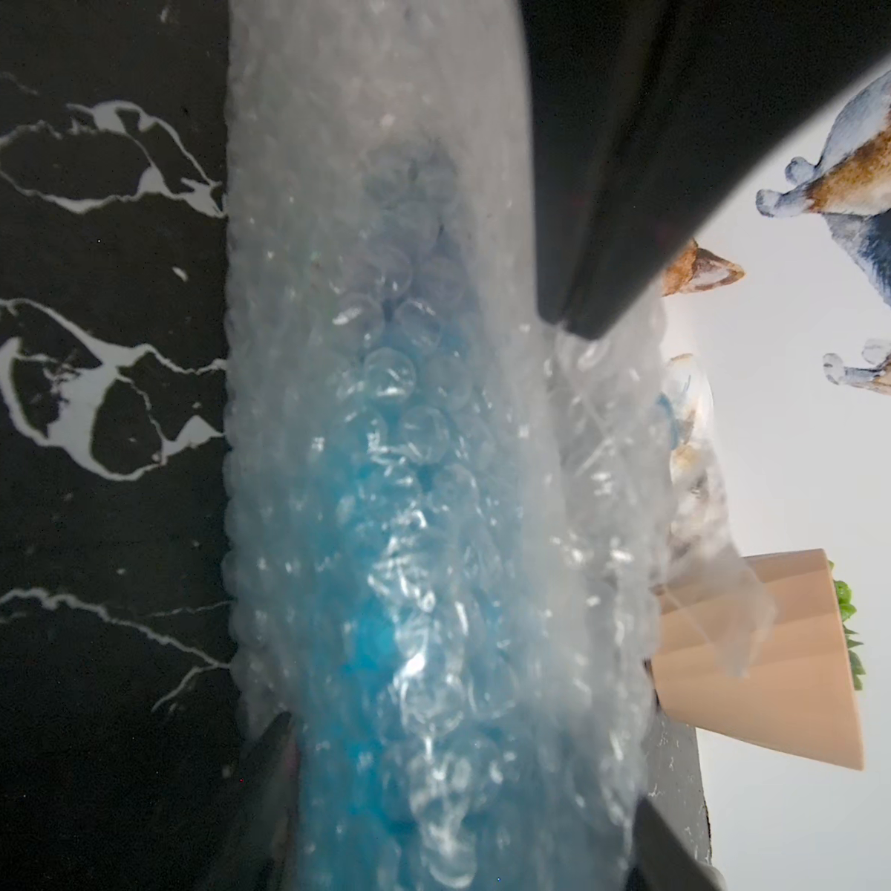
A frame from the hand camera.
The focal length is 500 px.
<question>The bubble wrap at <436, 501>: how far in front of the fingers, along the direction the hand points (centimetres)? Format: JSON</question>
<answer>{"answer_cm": 1.1}</answer>
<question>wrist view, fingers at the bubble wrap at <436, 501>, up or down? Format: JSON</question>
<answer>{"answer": "up"}</answer>
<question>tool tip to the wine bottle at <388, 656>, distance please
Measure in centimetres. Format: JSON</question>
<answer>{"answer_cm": 2.8}</answer>
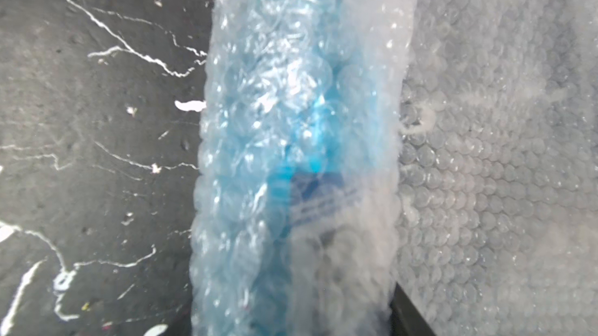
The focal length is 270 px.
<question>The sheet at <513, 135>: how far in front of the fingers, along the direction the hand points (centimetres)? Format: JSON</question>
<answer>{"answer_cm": 7.9}</answer>
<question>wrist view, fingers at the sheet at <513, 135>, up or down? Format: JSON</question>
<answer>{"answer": "up"}</answer>
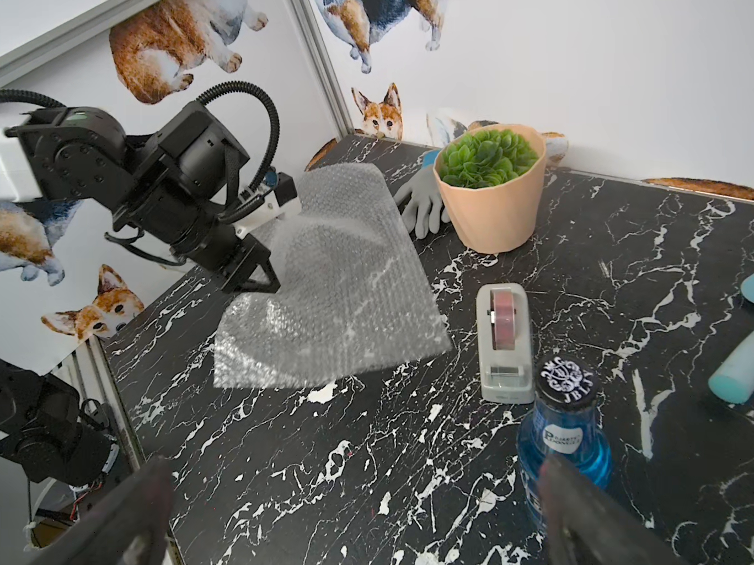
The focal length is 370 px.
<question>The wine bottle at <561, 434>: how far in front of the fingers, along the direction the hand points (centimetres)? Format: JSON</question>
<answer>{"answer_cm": 7.7}</answer>
